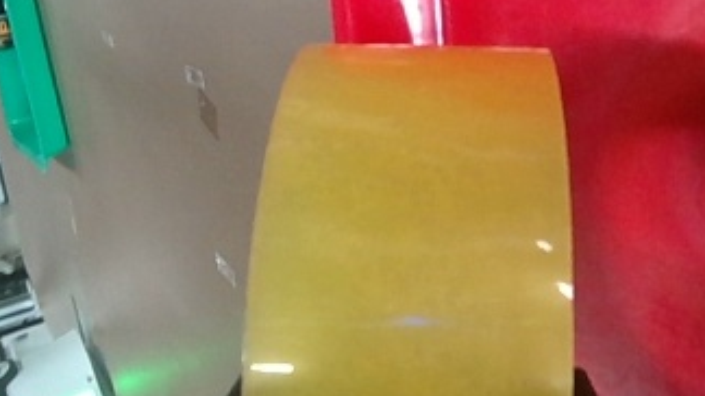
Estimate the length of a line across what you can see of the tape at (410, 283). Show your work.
Real size ≈ 5.0 cm
Edges: (246, 327), (571, 327)
Size in the image = 571 - 246 = 325 px
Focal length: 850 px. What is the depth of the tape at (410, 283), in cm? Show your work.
Depth = focal length · real size / size in the image = 850 · 5.0 / 325 = 13.1 cm
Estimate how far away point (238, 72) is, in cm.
44.8
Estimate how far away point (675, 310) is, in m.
0.217
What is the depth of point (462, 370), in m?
0.128
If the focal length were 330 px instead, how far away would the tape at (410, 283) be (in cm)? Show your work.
Depth = focal length · real size / size in the image = 330 · 5.0 / 325 = 5.1 cm
